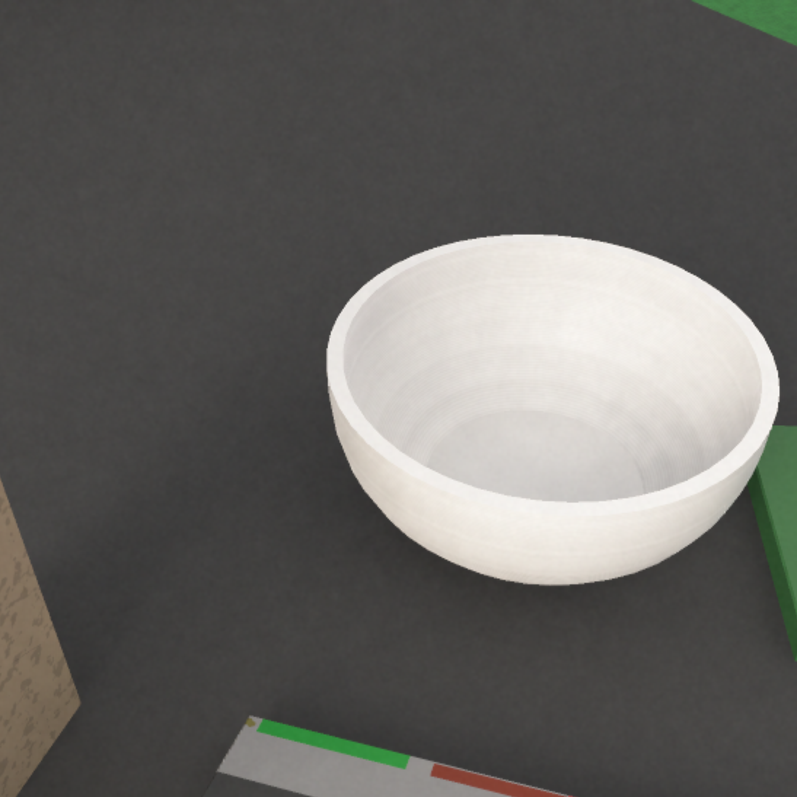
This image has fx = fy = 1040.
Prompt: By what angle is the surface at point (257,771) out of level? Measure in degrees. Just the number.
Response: 18

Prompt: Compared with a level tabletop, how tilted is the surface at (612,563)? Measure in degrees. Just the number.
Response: 76

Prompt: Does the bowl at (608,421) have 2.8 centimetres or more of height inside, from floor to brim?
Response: yep

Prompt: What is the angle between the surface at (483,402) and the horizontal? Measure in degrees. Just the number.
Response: 40

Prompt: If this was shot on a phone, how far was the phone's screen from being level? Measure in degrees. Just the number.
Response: 49

